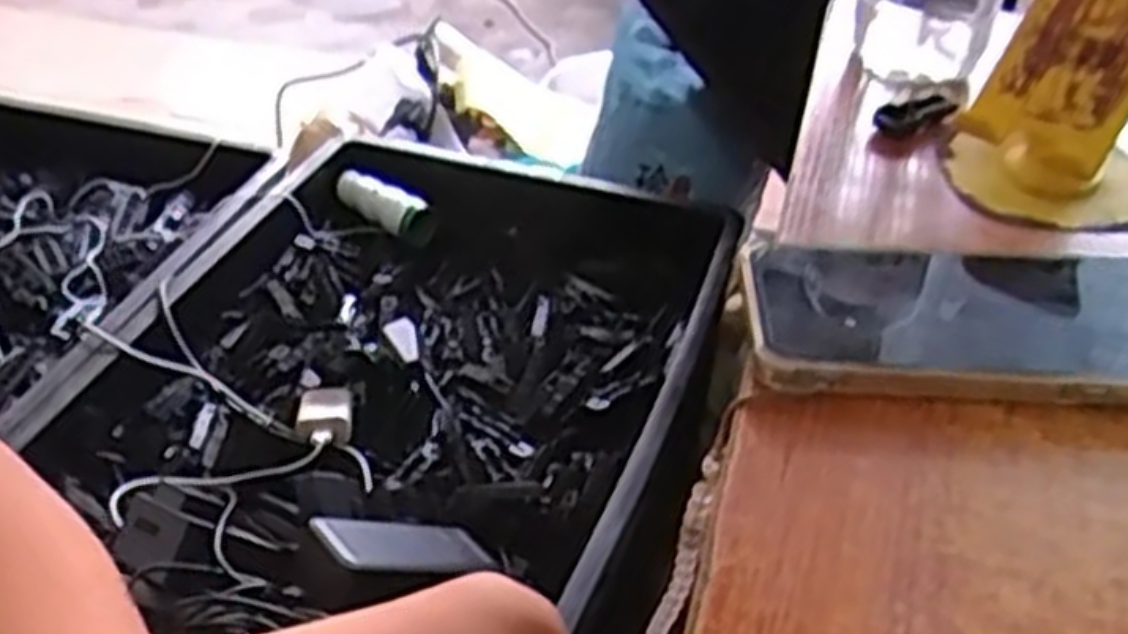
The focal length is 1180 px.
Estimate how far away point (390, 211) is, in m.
1.103
